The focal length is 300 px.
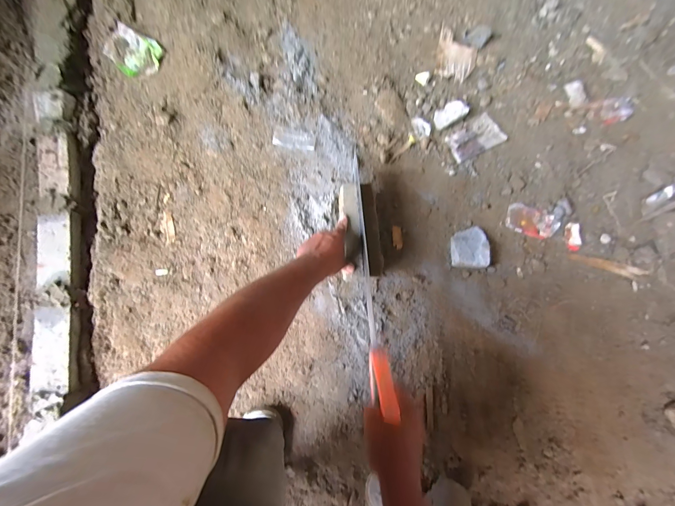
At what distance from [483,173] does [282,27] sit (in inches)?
25.95

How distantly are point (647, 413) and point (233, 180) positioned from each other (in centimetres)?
104.8

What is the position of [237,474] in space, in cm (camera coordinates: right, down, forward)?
(-7.9, 17.5, 23.7)

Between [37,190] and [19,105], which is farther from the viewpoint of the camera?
[19,105]

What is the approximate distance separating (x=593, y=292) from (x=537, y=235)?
180 millimetres

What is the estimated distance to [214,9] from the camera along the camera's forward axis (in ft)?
2.59

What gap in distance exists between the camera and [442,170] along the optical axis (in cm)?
74.6

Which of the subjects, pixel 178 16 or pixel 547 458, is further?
pixel 178 16

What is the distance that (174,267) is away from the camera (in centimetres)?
68.7

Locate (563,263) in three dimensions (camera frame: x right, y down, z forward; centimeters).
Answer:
(53.9, 2.4, 71.4)

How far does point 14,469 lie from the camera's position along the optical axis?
15.0cm

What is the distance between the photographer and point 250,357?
306 millimetres

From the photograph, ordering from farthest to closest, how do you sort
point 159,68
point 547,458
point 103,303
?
point 159,68
point 103,303
point 547,458

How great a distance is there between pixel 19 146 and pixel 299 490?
1088 mm

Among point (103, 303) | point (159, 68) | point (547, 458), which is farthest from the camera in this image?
point (159, 68)

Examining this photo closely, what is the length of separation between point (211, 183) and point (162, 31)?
1.505ft

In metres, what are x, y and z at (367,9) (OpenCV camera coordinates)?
(0.086, -0.690, 0.851)

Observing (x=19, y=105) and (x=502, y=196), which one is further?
(x=19, y=105)

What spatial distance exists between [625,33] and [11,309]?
179.9cm

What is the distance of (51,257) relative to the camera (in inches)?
27.53

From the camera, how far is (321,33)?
810 mm

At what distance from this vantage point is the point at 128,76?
0.80m

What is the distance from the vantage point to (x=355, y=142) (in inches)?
29.46
